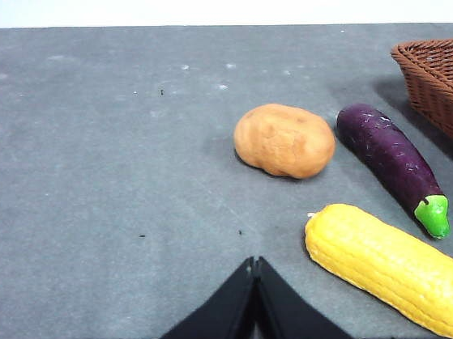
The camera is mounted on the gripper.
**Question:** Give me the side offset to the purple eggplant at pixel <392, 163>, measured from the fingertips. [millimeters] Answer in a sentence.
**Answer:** The lateral shift required before the jaws line up with the purple eggplant at pixel <392, 163> is 117mm right.

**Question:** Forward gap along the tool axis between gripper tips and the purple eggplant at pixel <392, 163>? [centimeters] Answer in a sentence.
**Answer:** Looking down the gripper's axis, the fingertips are behind the purple eggplant at pixel <392, 163> by 18.7cm.

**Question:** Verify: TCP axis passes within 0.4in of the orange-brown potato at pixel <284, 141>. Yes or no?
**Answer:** no

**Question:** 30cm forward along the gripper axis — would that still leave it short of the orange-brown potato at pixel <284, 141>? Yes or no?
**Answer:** no

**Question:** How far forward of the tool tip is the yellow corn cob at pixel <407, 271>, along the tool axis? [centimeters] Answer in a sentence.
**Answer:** In the gripper's forward direction, the gap from the tips to the yellow corn cob at pixel <407, 271> measures 6.7cm.

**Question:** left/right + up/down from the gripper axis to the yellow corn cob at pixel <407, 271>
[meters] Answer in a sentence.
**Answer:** In the end effector's frame, pointing the fingers straight at the yellow corn cob at pixel <407, 271> calls for a shift of 0.087m right and 0.043m down.

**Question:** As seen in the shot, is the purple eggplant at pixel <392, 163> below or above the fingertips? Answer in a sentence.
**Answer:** The purple eggplant at pixel <392, 163> appears above the fingertips in the shot.

